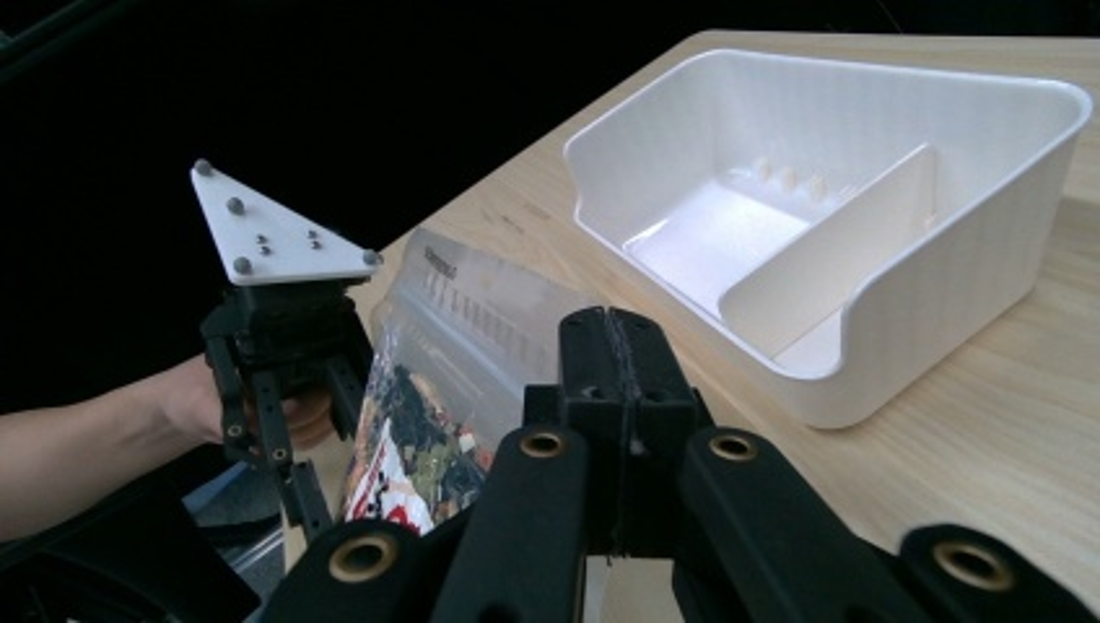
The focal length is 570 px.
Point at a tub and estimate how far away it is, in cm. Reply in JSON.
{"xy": [984, 195], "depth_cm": 18.9}
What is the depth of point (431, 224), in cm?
60.7
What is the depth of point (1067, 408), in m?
0.21
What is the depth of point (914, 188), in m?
0.27
